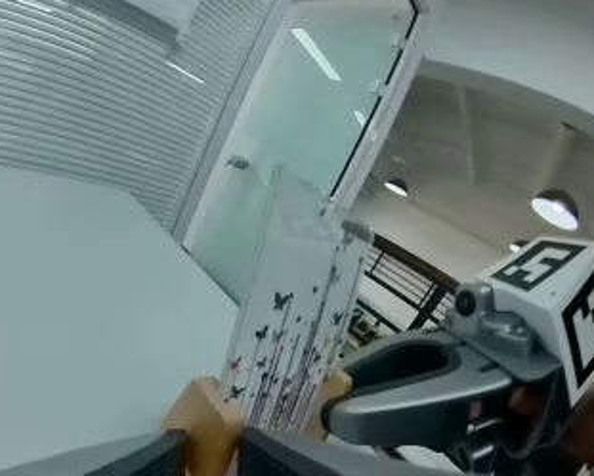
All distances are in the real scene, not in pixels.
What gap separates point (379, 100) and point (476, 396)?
1.907m

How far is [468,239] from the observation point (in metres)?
5.582

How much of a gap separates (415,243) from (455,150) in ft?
6.410

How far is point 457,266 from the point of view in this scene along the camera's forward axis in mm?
5622

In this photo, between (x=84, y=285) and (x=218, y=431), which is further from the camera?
(x=84, y=285)

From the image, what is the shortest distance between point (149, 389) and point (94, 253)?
256mm

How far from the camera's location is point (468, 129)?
445.2 cm

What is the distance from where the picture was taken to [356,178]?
1801mm

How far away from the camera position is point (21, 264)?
245 millimetres

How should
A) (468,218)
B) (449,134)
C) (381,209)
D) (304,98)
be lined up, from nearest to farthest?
(304,98)
(449,134)
(468,218)
(381,209)

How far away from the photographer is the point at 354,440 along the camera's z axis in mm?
133

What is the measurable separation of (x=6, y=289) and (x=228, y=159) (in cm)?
219.6

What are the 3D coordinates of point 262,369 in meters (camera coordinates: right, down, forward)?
(-0.013, 0.054, 0.111)

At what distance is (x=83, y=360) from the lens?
188 millimetres

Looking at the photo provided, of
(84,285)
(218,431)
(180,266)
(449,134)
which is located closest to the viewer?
(218,431)

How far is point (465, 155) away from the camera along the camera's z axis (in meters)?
5.263

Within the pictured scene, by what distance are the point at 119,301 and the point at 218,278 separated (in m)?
1.976

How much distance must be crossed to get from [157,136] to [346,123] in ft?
4.318

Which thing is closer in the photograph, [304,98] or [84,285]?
[84,285]

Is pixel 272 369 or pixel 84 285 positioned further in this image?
pixel 84 285

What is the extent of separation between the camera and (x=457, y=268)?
5616mm

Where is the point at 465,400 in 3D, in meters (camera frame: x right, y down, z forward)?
(0.090, 0.078, 0.131)

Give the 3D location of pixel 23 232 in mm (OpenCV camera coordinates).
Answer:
(-387, -26, 304)
